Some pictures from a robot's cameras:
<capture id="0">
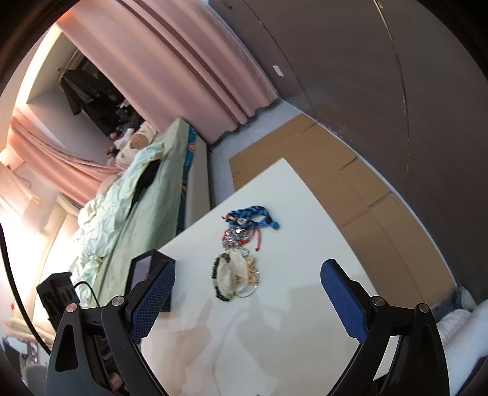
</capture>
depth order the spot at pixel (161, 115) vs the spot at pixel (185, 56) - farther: the spot at pixel (161, 115)
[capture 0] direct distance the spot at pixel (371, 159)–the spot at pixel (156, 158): 101.2cm
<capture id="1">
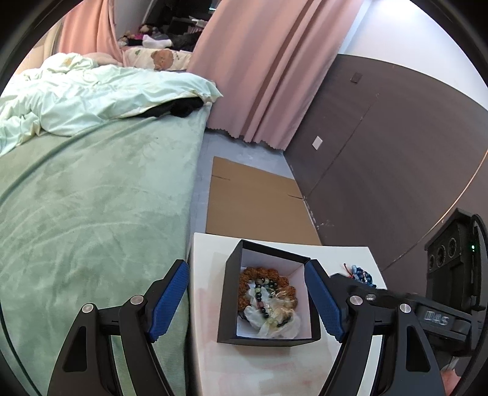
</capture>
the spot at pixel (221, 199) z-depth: 101.4cm
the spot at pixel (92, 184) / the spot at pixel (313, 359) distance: 44.6cm
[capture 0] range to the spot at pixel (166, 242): 58.3cm
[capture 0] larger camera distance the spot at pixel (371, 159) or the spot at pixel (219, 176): the spot at pixel (219, 176)
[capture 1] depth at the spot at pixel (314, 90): 126.8cm
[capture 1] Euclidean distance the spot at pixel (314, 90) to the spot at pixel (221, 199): 122.3cm
